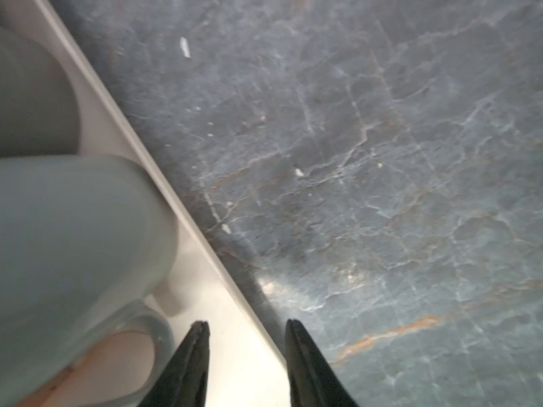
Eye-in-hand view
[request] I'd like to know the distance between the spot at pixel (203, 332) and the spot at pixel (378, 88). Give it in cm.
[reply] Roughly 12.1 cm.
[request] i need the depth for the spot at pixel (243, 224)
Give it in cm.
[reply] Roughly 12.3 cm.
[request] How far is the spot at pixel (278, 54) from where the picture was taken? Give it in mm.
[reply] Roughly 106 mm.
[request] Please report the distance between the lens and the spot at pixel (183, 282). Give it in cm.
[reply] Roughly 13.3 cm.
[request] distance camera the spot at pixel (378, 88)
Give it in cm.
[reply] Roughly 10.8 cm.
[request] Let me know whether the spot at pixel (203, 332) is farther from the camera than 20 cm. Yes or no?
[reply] No.
